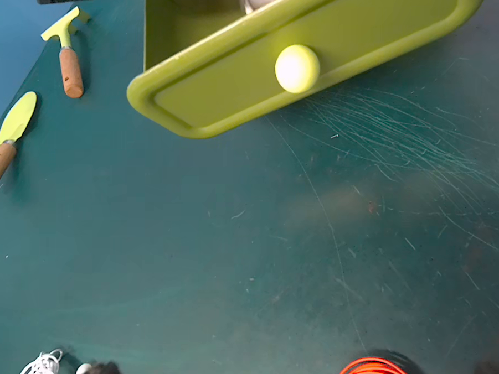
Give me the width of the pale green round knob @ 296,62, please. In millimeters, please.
Edge to edge, the pale green round knob @ 296,62 spans 24 mm.
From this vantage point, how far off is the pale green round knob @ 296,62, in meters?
The depth of the pale green round knob @ 296,62 is 0.197 m.
